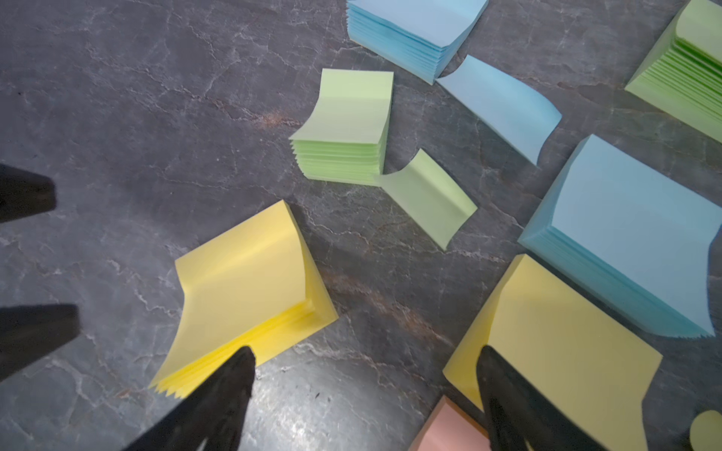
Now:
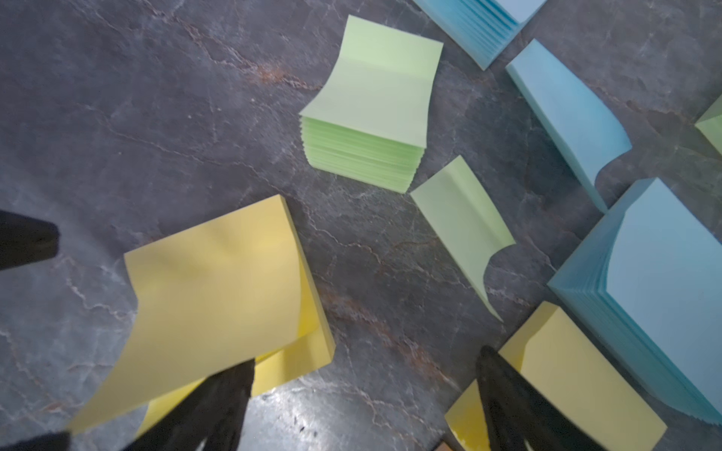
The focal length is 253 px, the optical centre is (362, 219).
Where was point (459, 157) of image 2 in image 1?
[421, 150]
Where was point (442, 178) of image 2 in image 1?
[406, 168]
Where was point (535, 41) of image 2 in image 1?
[469, 56]
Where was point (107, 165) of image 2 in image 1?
[163, 203]
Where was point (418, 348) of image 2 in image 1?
[410, 312]
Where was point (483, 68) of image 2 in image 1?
[431, 83]
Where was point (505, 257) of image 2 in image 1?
[475, 224]
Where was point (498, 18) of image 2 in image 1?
[430, 47]
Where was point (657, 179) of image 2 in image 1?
[592, 136]
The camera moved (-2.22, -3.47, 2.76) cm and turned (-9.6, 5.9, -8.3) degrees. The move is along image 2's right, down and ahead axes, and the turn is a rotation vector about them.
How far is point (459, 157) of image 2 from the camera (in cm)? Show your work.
Match in image 1: (421, 150)
Lens distortion: small
Corrected for the turn = (421, 150) rotated by (9.6, -5.9, 8.3) degrees = (410, 112)
Shift in x = 410 − 459 = -49 px
Pixels from centre = 410 − 362 = 48 px
Depth = (focal length × move right − pixels from centre × move ahead) / shift = (253 × (-2.22) − 48 × 2.76) / (-49) = (-561.66 − 132.48) / (-49) = -694.14 / (-49) = 14.2 cm
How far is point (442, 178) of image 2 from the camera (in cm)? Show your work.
Match in image 1: (406, 168)
Lens distortion: small
Corrected for the turn = (406, 168) rotated by (9.6, -5.9, 8.3) degrees = (391, 128)
Shift in x = 391 − 442 = -51 px
Pixels from centre = 391 − 362 = 29 px
Depth = (focal length × move right − pixels from centre × move ahead) / shift = (253 × (-2.22) − 29 × 2.76) / (-51) = (-561.66 − 80.04) / (-51) = -641.7 / (-51) = 12.6 cm
